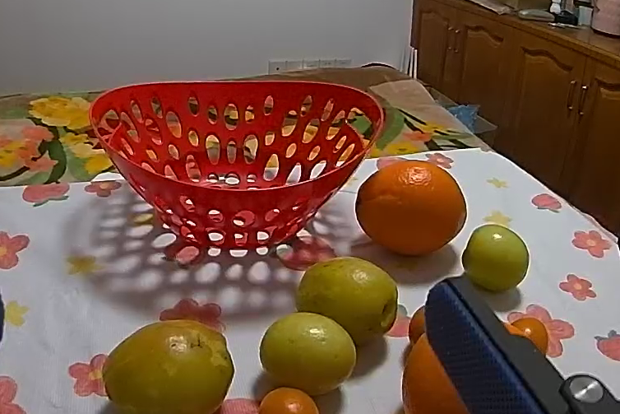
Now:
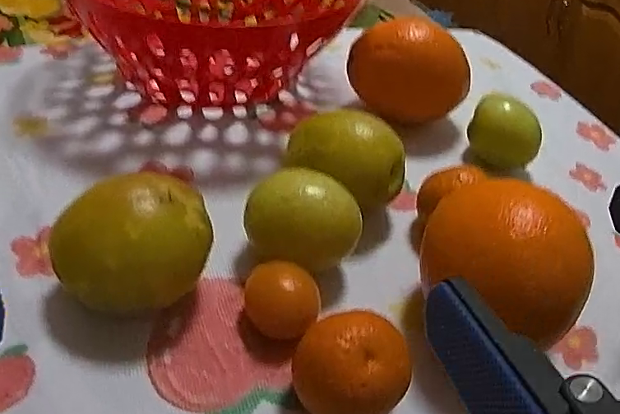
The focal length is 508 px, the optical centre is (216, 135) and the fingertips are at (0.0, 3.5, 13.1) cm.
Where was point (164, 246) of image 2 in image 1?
[195, 380]
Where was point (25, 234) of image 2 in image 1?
[81, 360]
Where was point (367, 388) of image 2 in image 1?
out of view
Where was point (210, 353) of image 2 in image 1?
out of view
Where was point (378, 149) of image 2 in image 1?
[372, 292]
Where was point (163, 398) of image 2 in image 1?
out of view
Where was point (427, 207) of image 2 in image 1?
[416, 336]
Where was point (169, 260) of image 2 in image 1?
[198, 391]
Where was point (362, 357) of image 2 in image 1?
out of view
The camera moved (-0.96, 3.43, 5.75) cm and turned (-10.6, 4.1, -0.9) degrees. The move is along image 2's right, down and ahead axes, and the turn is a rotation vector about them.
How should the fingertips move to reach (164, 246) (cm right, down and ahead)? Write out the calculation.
In image 1: (195, 380)
Lens distortion: too large to triangulate
Depth by eye ≈ 19.2 cm
Right of the camera = (x − centre x) × depth ÷ focal length = (164 − 216) × 19.2 ÷ 508 = -2.0 cm
Down from the camera = (y − centre y) × depth ÷ focal length = (246 − 135) × 19.2 ÷ 508 = 4.2 cm
Offset = (right, down, depth) − fingertips = (-2.0, 4.2, 19.2) − (0.0, 3.5, 13.1) = (-2.0, 0.7, 6.1) cm
Would closing now pinch that exact spot? no
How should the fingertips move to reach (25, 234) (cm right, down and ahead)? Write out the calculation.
In image 1: (81, 360)
Lens distortion: too large to triangulate
Depth by eye ≈ 25.3 cm
Right of the camera ≈ -10.1 cm
Down from the camera ≈ 5.2 cm
Offset = (right, down, depth) − fingertips = (-10.1, 5.2, 25.3) − (0.0, 3.5, 13.1) = (-10.1, 1.7, 12.2) cm
Would closing now pinch that exact spot? no
